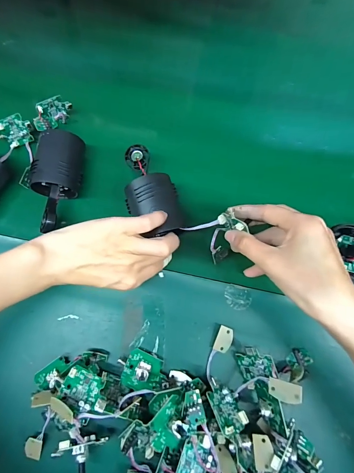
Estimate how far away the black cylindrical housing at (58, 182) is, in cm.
31.3
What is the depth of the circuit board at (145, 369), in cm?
27.3
